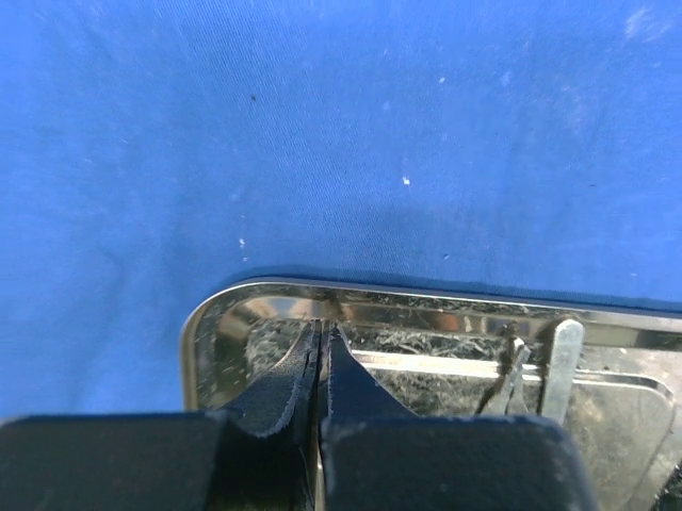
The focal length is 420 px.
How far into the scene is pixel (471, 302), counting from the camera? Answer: 15 centimeters
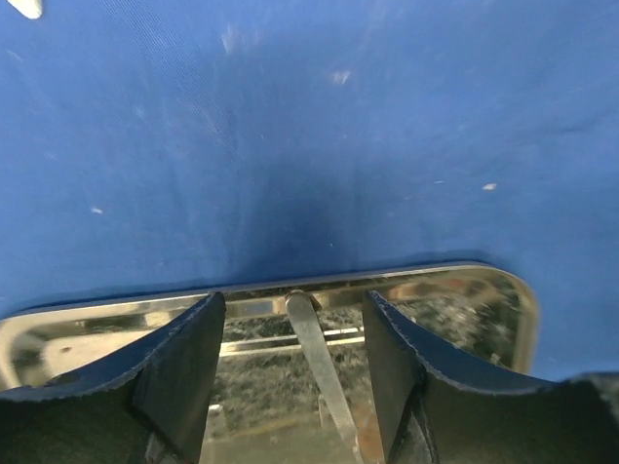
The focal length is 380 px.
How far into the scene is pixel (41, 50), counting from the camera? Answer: 13 centimeters
